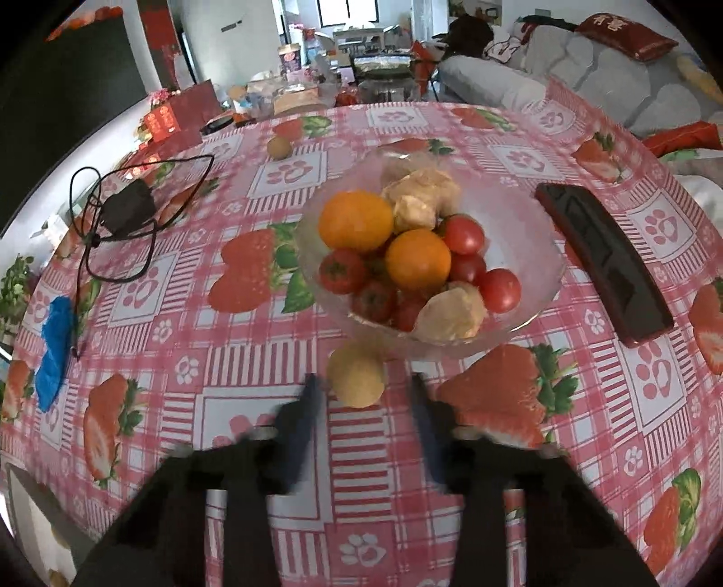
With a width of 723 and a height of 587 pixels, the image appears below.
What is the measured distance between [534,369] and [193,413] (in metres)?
0.184

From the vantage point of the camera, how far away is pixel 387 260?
129 mm

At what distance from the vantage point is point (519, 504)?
0.288 ft

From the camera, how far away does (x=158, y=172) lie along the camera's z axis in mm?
320

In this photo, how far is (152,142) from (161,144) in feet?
0.974

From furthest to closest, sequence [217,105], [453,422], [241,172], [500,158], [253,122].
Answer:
1. [217,105]
2. [253,122]
3. [241,172]
4. [500,158]
5. [453,422]

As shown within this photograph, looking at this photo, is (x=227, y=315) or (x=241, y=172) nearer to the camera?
(x=227, y=315)

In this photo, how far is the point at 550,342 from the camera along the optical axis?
129mm

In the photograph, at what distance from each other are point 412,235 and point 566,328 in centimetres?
10.7

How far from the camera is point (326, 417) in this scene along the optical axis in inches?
4.79

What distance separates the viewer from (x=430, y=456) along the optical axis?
0.076 metres

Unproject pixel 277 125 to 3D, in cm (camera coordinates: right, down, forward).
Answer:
(-12.4, -26.1, 32.2)

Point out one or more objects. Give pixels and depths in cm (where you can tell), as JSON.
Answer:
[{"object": "blue glove", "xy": [54, 352]}, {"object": "black remote", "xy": [606, 262]}, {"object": "small yellow round fruit", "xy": [356, 375], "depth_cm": 11.1}]

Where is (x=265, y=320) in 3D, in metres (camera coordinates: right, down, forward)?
(-0.057, 0.007, 0.153)

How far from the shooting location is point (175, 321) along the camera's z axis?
0.159m

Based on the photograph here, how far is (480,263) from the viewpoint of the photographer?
5.10 inches

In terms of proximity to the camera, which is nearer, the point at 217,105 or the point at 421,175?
the point at 421,175

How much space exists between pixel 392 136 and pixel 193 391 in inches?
12.05
